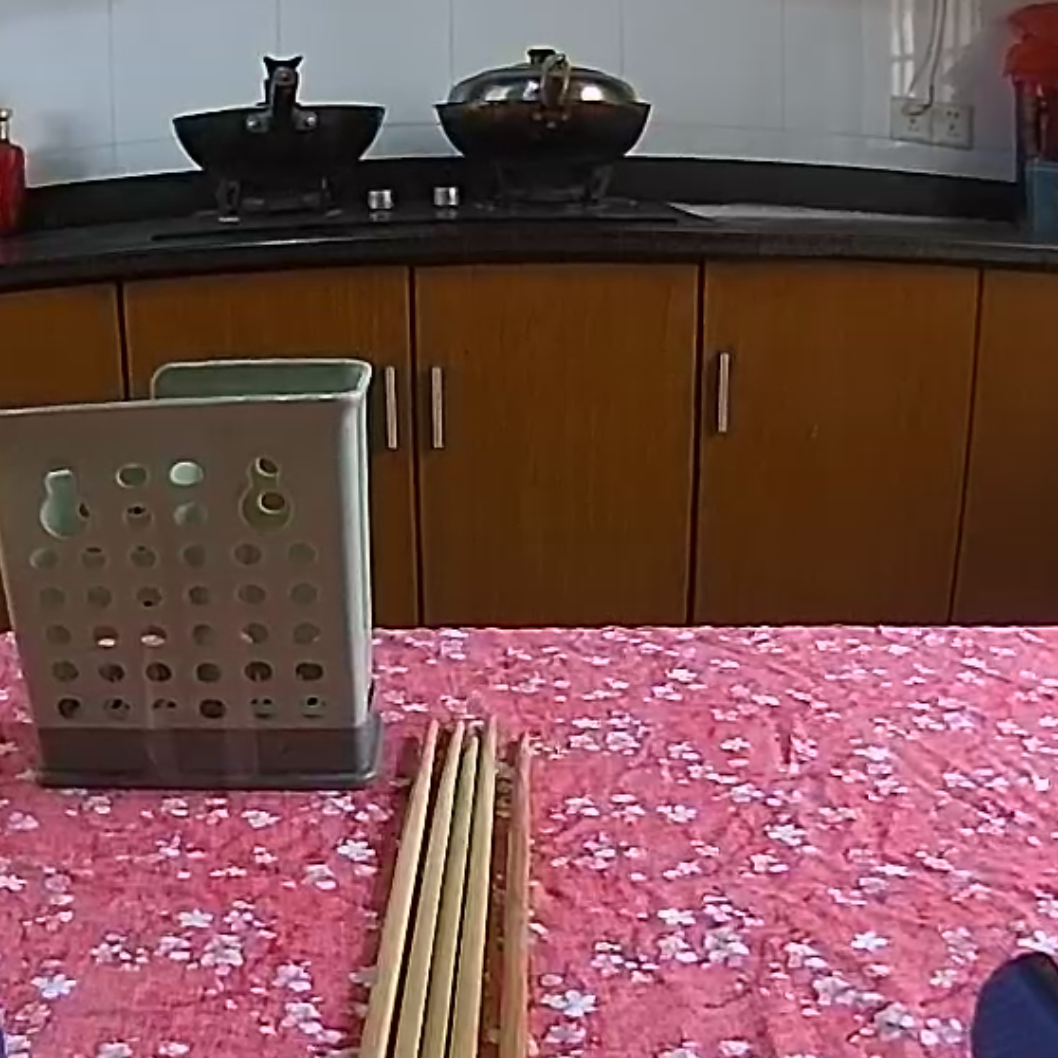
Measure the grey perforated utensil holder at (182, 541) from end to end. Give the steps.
Physical size ≈ 15.5 cm
Endpoints: (170, 364), (181, 785)
Apparent size = √((181 - 170)² + (785 - 364)²) = 421 px
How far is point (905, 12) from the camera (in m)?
1.853
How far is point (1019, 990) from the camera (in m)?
0.099
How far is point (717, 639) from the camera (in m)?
0.541
